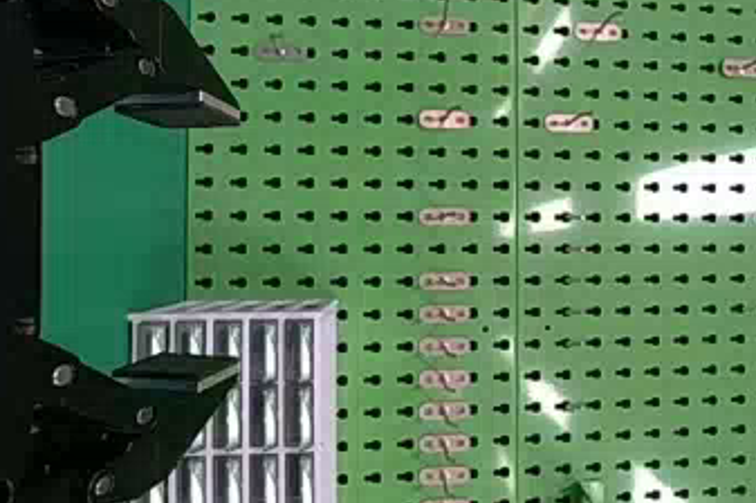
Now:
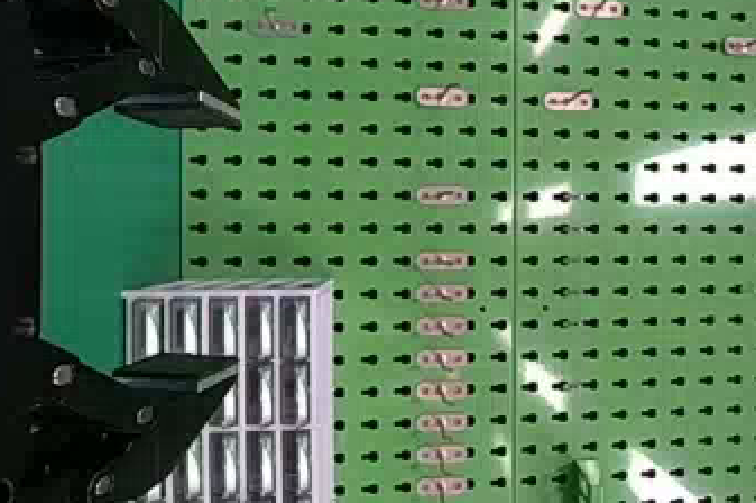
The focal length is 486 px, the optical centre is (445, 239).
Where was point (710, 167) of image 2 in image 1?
[710, 187]
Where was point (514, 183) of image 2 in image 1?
[516, 203]
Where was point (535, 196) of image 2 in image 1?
[536, 216]
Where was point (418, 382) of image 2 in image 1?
[421, 403]
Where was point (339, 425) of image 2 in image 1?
[342, 446]
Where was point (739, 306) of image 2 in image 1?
[741, 325]
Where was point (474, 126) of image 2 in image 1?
[476, 148]
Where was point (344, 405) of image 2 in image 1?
[347, 426]
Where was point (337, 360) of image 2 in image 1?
[340, 380]
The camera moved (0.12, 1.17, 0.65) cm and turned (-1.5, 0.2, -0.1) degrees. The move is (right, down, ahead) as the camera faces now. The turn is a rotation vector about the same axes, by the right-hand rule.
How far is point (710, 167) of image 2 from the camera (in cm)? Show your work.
In image 1: (710, 187)
Lens distortion: small
Corrected for the turn = (710, 187) rotated by (1.5, -0.2, 0.1) degrees = (709, 175)
Disparity in y = 175 − 167 = 8 px, too small to triangulate
Estimated depth ≈ 80.0 cm
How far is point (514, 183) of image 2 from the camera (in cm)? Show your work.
In image 1: (516, 203)
Lens distortion: small
Corrected for the turn = (516, 203) rotated by (1.5, -0.2, 0.1) degrees = (515, 190)
Disparity in y = 190 − 183 = 7 px, too small to triangulate
Estimated depth ≈ 75.9 cm
